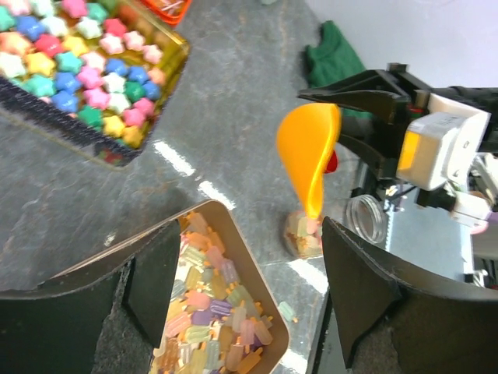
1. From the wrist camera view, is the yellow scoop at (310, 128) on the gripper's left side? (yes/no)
no
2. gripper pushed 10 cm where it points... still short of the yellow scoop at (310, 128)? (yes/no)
no
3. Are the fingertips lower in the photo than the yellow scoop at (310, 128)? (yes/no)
yes
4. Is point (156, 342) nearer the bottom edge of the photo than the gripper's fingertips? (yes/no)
yes
